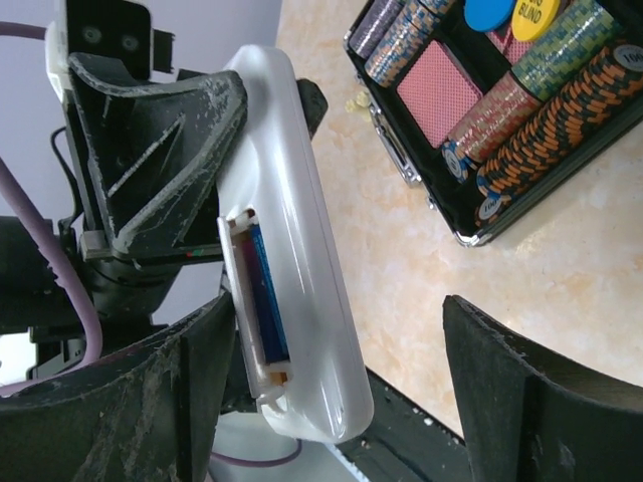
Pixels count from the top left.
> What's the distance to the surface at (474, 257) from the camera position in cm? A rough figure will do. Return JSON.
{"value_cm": 40}
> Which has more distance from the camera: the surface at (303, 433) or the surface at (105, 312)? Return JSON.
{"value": "surface at (105, 312)"}
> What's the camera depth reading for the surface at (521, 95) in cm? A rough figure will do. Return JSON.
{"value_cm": 32}
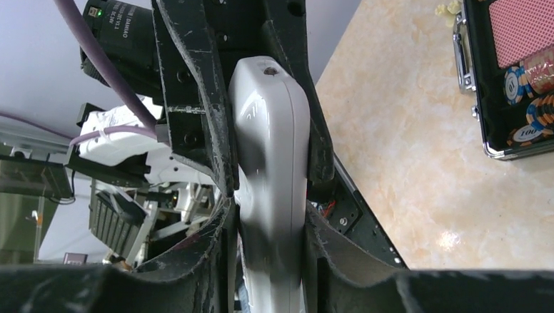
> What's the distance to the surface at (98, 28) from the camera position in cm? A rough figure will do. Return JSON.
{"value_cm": 20}
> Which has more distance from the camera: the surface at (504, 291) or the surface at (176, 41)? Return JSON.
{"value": "surface at (176, 41)"}
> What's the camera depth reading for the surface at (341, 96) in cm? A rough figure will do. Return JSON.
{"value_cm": 65}
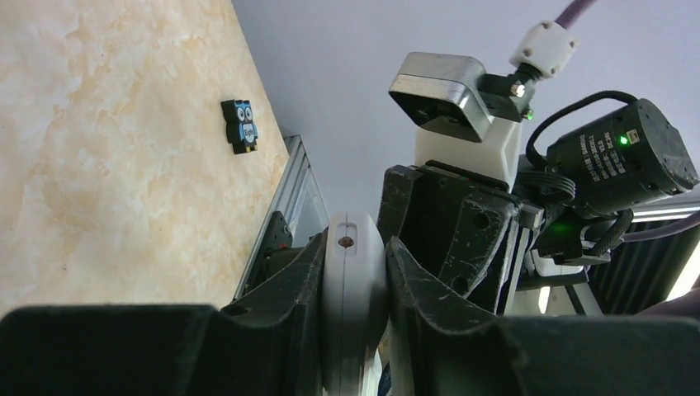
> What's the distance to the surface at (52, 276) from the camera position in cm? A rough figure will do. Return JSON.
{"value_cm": 23}
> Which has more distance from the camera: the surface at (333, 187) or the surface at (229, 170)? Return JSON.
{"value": "surface at (333, 187)"}
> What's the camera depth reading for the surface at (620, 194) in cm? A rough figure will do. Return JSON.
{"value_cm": 20}
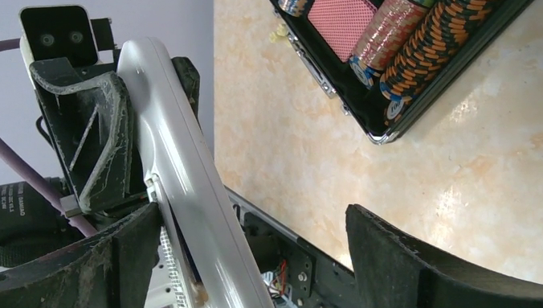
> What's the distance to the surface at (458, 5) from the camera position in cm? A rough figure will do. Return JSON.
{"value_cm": 27}
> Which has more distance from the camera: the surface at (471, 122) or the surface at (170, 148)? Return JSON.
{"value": "surface at (471, 122)"}
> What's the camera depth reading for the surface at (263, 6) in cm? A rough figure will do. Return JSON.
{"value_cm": 55}
